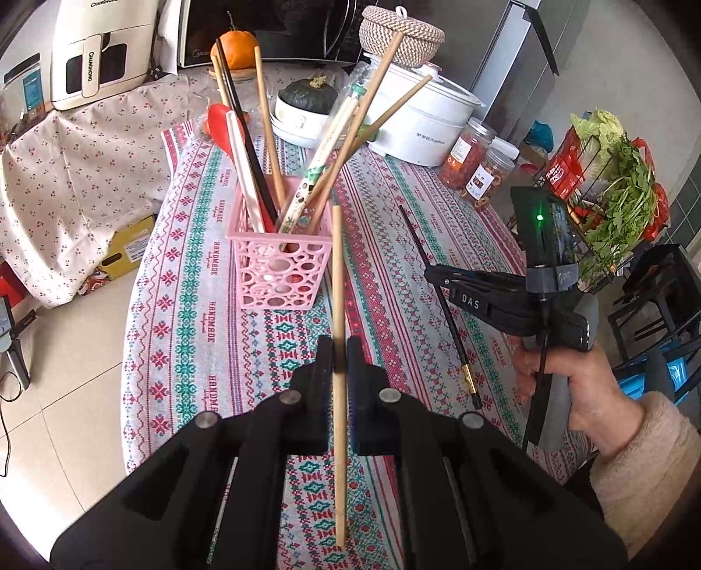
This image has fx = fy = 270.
How far back from the lens is point column 436, row 138 (millimetres)? Roughly is fine. Digits only. Answer: 420
Which of these is closer to the viewer: point column 457, row 194 or point column 383, row 225? Answer: point column 383, row 225
please estimate depth for point column 229, row 425
I need it in millimetres. Roughly is fine. Digits only. Answer: 67
Guess how far point column 301, row 278 is from the lens. I need it in millimetres. Roughly is fine. Digits only. Answer: 212
Distance, point column 437, row 92 to point column 229, row 425 (millimetres)? Roughly is fine. Digits only. Answer: 481
Which of point column 437, row 92 and point column 181, row 236 is the camera farther from? Answer: point column 437, row 92
Estimate the real-world distance between point column 301, row 278 and point column 181, row 236. I need it in millimetres. Roughly is fine. Digits only. Answer: 158
